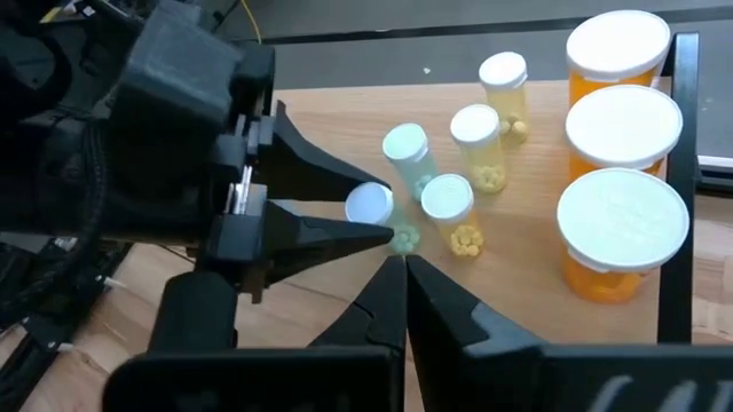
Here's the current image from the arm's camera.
### Say the depth of the surface at (x=546, y=45).
around 1.637 m

### Say the depth of the surface at (x=107, y=326).
around 0.547 m

### Say the depth of the surface at (x=604, y=131).
around 0.169 m

### Say the depth of the surface at (x=300, y=205).
around 0.311 m

### Say the depth of the surface at (x=13, y=278).
around 0.506 m

